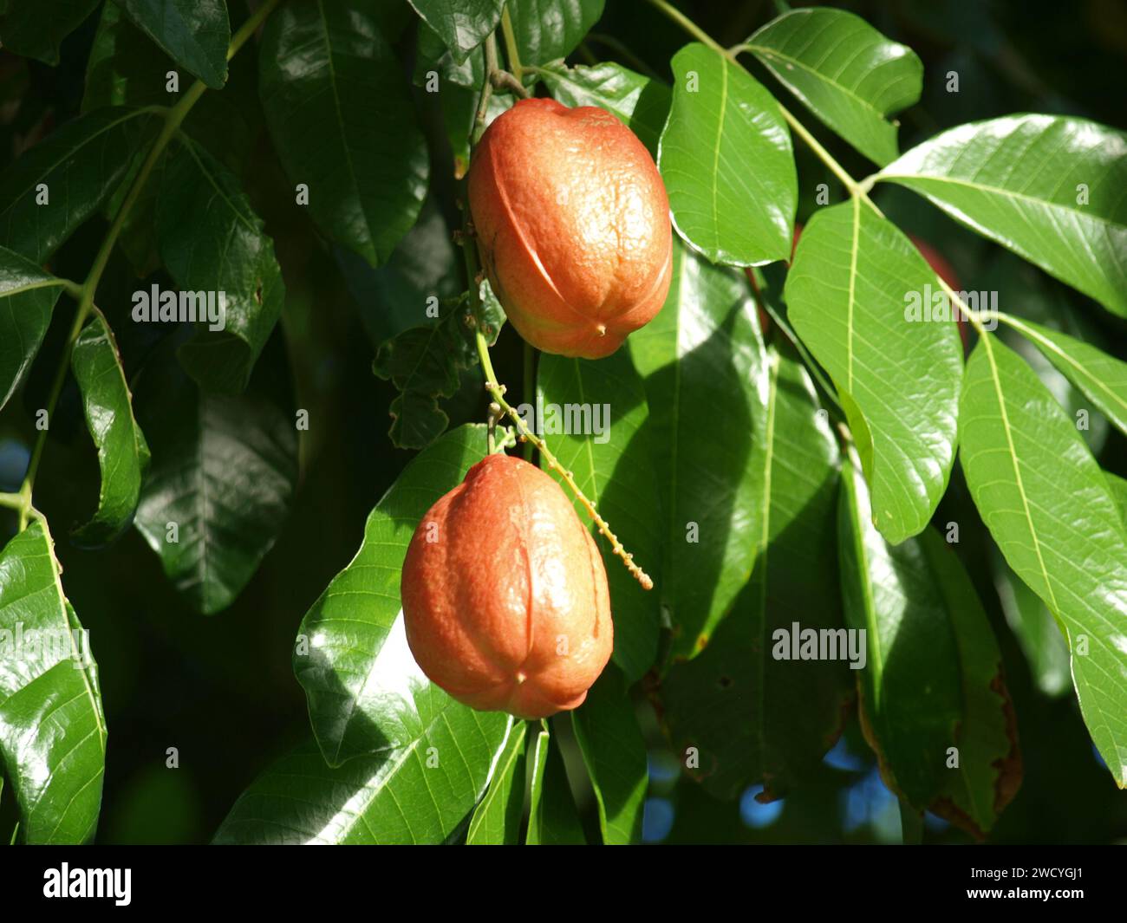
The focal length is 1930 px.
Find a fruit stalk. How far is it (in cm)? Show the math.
Pixel: (555, 464)
Edge pixels: (466, 248), (646, 586)
Apparent size = √((646 − 466)² + (586 − 248)²) = 383 px
True size ≈ 10.9 cm
Depth = focal length × true size / apparent size = 1930 × 10.9 / 383 = 54.9 cm
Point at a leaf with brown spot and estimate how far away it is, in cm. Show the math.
Pixel: (923, 676)
Edge pixels: (852, 464), (984, 835)
Apparent size = √((984 − 852)² + (835 − 464)²) = 394 px
True size ≈ 13.7 cm
Depth = focal length × true size / apparent size = 1930 × 13.7 / 394 = 67.1 cm
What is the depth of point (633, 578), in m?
0.625
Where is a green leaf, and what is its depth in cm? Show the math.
Pixel: (778, 592)
Edge pixels: (739, 795), (803, 365)
Apparent size = √((803 − 739)² + (795 − 365)²) = 435 px
True size ≈ 15.3 cm
Depth = focal length × true size / apparent size = 1930 × 15.3 / 435 = 67.9 cm
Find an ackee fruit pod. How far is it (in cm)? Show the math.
Pixel: (506, 594)
Edge pixels: (481, 461), (533, 718)
Apparent size = √((533 − 481)² + (718 − 461)²) = 262 px
True size ≈ 7.2 cm
Depth = focal length × true size / apparent size = 1930 × 7.2 / 262 = 53.0 cm
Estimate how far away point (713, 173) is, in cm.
59.4
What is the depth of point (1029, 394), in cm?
62.9
